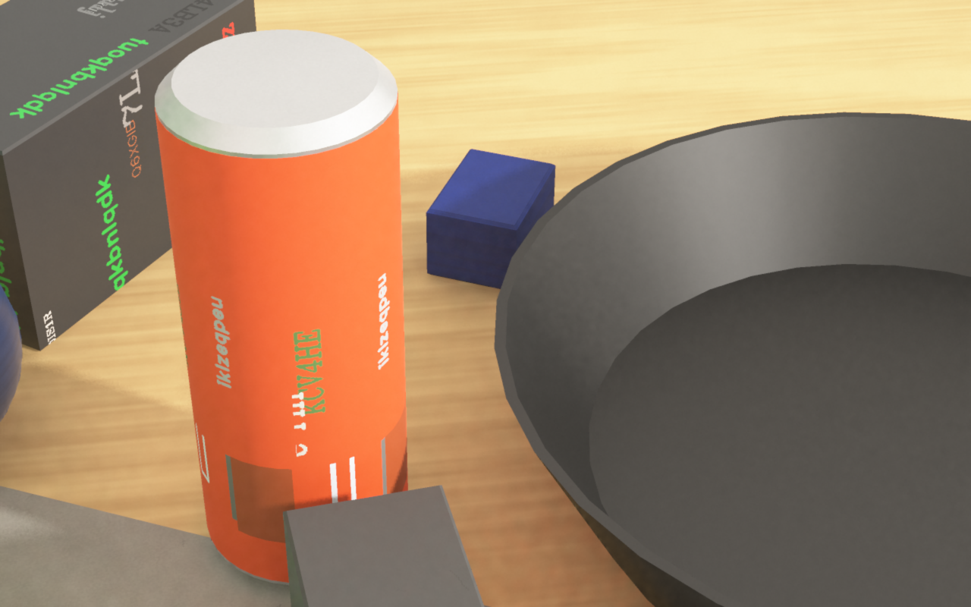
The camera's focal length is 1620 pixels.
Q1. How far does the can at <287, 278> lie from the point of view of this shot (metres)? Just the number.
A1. 0.35

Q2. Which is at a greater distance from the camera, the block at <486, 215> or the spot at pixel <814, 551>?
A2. block at <486, 215>

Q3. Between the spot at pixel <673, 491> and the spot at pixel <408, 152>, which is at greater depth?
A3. spot at pixel <408, 152>

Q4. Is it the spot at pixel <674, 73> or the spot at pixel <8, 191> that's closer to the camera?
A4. spot at pixel <8, 191>

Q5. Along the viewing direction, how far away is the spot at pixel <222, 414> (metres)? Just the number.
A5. 0.38

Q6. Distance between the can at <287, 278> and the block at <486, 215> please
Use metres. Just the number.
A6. 0.16

